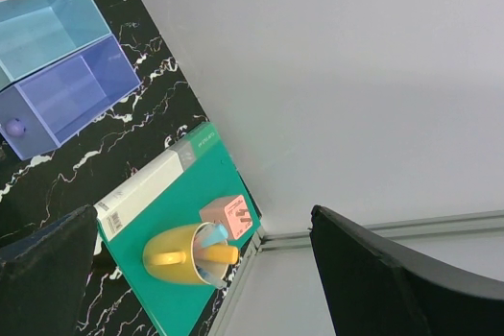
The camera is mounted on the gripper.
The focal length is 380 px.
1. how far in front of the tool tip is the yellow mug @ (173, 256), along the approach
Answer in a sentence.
The axial distance from the jaws to the yellow mug @ (173, 256) is 12.6 cm.
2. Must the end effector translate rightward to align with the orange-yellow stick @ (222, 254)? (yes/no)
yes
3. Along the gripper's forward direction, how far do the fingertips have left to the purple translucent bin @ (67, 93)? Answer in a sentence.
Measured along the approach axis, the fingertips are short of the purple translucent bin @ (67, 93) by 30.6 cm.
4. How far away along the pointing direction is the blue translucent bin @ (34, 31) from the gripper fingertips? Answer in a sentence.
The forward distance from the fingertips along the gripper's axis to the blue translucent bin @ (34, 31) is 35.0 cm.
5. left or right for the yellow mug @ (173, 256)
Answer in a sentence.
For alignment with the yellow mug @ (173, 256), the direction of travel is left.
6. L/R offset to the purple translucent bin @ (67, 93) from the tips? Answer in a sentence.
Compared with the fingertips, the purple translucent bin @ (67, 93) sits off to the side by 17.7 cm left.
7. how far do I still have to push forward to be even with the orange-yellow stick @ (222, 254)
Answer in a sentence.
Projected onto the approach axis, the distance from the fingertips to the orange-yellow stick @ (222, 254) comes to 15.2 cm.
